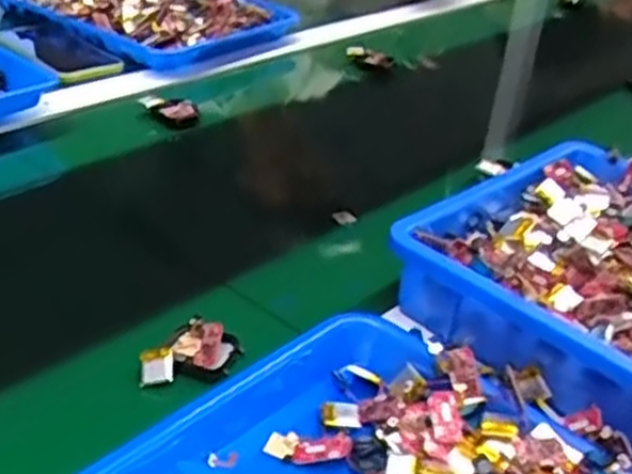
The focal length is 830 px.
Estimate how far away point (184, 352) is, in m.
0.494
